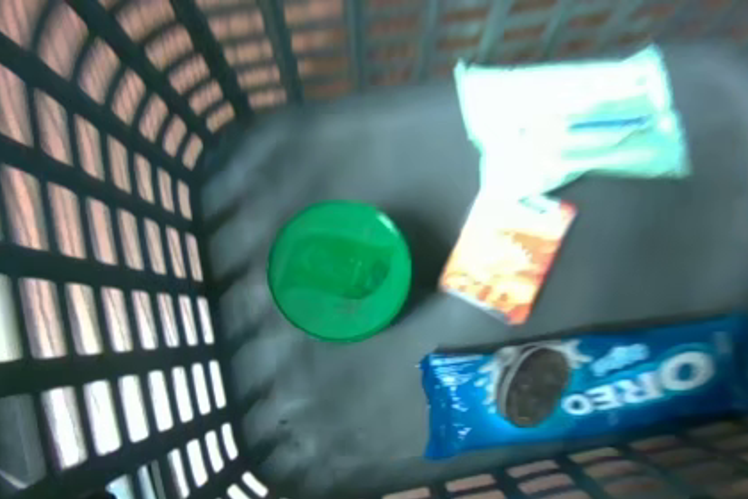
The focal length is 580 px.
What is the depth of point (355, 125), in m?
0.35
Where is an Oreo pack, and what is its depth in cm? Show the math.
Location: (586, 382)
Edge pixels: (583, 332), (597, 443)
Size in the image = sqrt((597 - 583)**2 + (443 - 332)**2) = 112 px
Physical size ~ 6.6 cm
Distance from the camera = focal length * physical size / size in the image = 580 * 6.6 / 112 = 34.2 cm
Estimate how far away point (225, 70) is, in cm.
28.4
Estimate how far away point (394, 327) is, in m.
0.35
